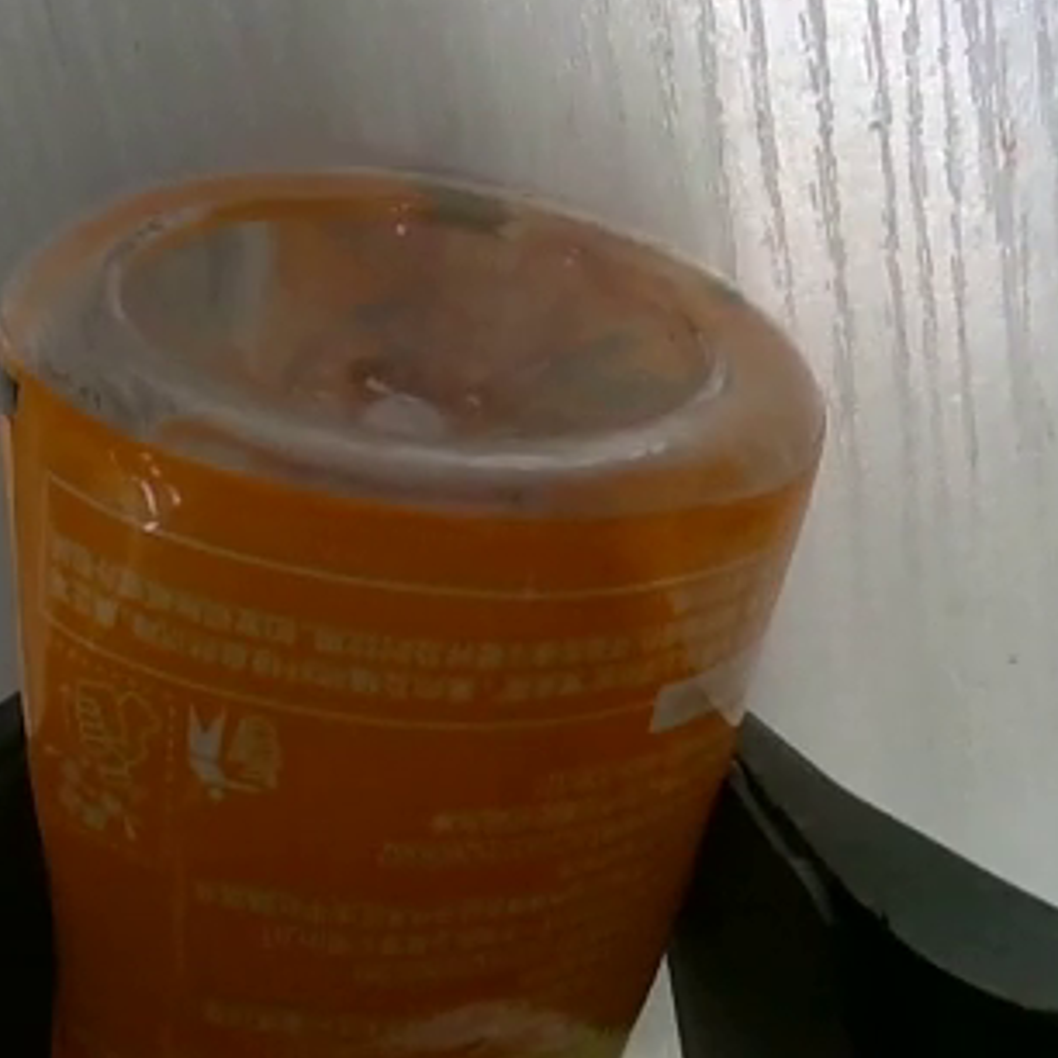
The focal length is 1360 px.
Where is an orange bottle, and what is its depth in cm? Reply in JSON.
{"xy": [413, 475], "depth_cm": 8.5}
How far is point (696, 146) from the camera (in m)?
0.132
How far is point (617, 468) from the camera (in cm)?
9.2
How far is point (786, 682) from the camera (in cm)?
15.3
